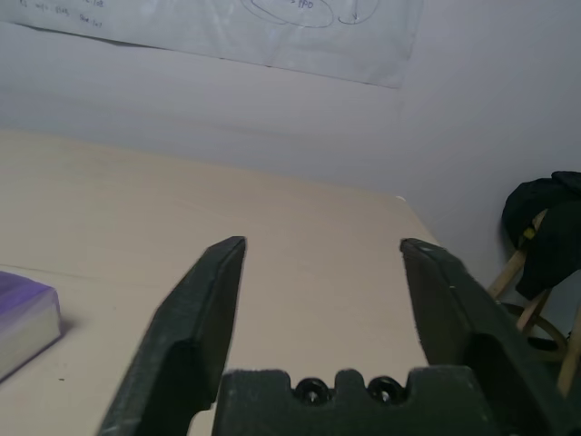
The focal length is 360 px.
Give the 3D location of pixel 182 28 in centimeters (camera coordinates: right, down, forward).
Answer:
(-36.2, -66.6, 125.3)

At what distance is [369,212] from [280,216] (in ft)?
0.802

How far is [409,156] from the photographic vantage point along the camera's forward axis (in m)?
1.375

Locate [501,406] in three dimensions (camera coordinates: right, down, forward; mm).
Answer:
(45, 39, 74)

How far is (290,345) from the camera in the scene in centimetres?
40.1

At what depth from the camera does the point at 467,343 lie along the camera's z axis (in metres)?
0.081

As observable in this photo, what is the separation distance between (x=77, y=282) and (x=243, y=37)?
108.5 cm

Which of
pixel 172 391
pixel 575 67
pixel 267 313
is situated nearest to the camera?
pixel 172 391

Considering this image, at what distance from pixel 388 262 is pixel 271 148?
864 millimetres

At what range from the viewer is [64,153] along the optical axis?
913 millimetres

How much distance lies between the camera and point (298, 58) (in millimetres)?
1267

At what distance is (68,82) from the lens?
1.347 metres

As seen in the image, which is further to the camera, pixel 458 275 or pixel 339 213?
pixel 339 213

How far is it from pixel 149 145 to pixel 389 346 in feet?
4.152

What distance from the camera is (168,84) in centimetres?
132.7

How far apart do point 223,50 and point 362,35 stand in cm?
48.9

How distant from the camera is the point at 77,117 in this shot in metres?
1.392

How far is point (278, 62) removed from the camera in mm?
1276

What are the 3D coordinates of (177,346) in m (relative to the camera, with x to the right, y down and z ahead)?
(-0.022, 0.026, 0.072)

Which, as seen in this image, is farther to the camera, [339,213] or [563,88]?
[563,88]

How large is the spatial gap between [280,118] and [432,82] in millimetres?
563

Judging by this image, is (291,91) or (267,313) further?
(291,91)

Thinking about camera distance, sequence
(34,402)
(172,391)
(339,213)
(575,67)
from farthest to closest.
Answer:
1. (575,67)
2. (339,213)
3. (34,402)
4. (172,391)
